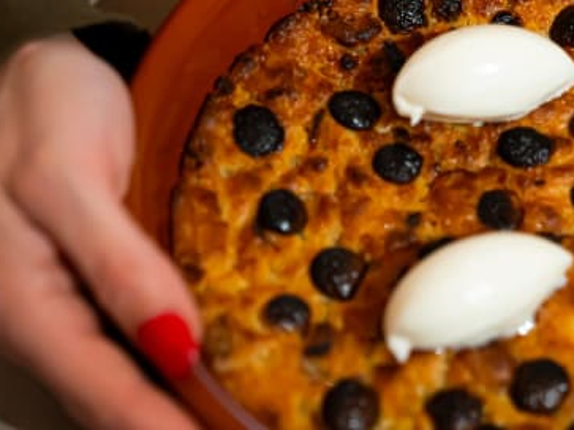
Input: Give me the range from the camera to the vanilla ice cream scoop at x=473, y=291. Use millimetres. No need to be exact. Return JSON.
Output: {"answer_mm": 470}
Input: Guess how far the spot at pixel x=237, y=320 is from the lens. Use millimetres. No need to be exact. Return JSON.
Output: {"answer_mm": 485}
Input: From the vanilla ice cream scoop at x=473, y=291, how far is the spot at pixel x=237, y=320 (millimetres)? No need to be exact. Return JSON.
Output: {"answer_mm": 74}
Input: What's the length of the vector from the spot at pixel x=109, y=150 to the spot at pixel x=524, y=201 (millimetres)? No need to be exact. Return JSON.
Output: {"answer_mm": 129}
